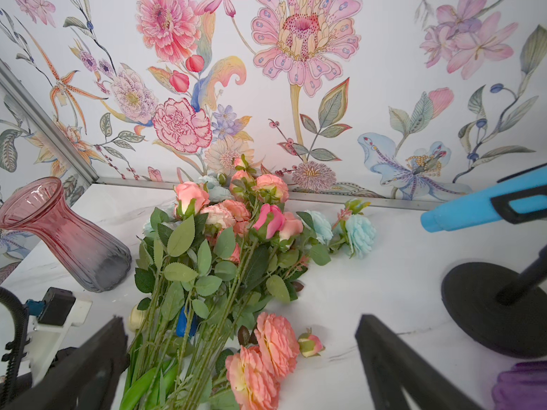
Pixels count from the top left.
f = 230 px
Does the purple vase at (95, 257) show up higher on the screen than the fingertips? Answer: yes
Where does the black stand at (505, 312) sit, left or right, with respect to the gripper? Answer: right
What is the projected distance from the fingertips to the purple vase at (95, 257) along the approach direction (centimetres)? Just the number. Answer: 27.5
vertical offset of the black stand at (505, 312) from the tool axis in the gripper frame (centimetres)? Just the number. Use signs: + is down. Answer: 16.1
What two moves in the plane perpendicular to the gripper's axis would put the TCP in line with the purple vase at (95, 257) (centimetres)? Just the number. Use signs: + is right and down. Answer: -26.7, 18.8
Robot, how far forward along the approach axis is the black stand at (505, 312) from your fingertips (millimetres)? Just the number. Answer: 146
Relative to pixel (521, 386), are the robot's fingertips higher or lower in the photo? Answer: higher
